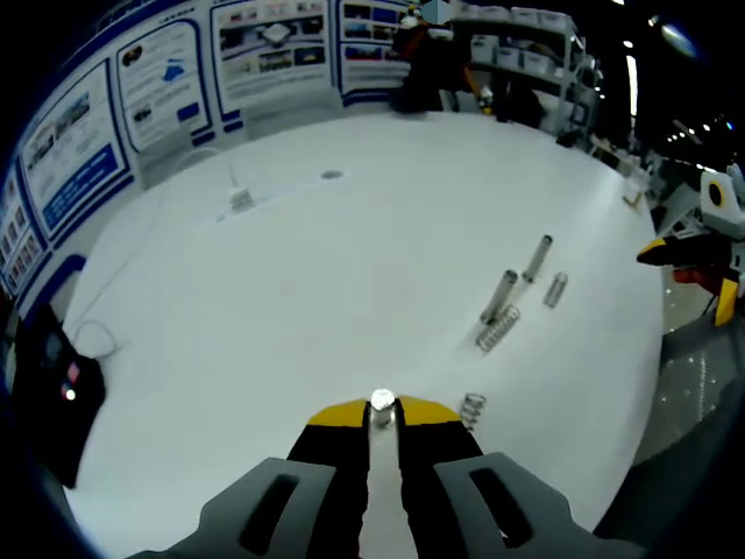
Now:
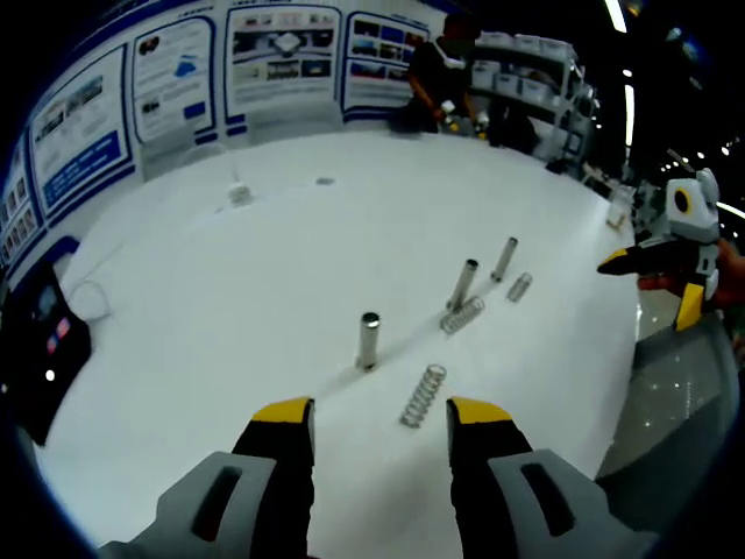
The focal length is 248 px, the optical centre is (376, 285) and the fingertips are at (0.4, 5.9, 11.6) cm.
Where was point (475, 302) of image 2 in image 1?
[510, 311]
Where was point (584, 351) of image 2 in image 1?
[619, 354]
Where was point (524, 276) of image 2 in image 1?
[560, 276]
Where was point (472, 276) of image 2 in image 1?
[510, 288]
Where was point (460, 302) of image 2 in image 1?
[495, 313]
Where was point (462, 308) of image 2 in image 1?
[498, 320]
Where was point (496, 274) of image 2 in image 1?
[528, 274]
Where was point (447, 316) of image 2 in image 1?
[483, 331]
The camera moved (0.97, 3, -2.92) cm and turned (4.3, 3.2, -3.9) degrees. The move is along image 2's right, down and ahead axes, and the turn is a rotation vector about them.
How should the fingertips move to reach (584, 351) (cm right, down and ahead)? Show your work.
In image 1: (619, 354)
Lens distortion: too large to triangulate
Estimated depth ≈ 20.0 cm
Right of the camera ≈ 23.8 cm
Down from the camera ≈ 7.5 cm
From the fingertips = (right, down, depth) - fingertips = (23.8, 7.5, 20.0) - (0.4, 5.9, 11.6) = (23.4, 1.6, 8.4) cm
Between the fingers? no
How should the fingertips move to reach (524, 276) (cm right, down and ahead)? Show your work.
In image 1: (560, 276)
Lens distortion: noticeable, but triangulation still works here
With the camera's turn undone = (560, 276) rotated by (-4.3, -3.2, 3.9) degrees = (539, 306)
Shift in y = 306 - 276 = 30 px
Pixels from centre = 306 - 285 = 21 px
Depth = (focal length · move down - pixels from centre · move ahead) / shift = (248 · 3 - 21 · (-2.92)) / 30 = (744 - (-61.32)) / 30 = 805.32 / 30 = 26.8 cm
Right of the camera ≈ 18.4 cm
Down from the camera ≈ -1.1 cm
From the fingertips = (right, down, depth) - fingertips = (18.4, -1.1, 26.8) - (0.4, 5.9, 11.6) = (18.0, -7.0, 15.2) cm
Between the fingers? no
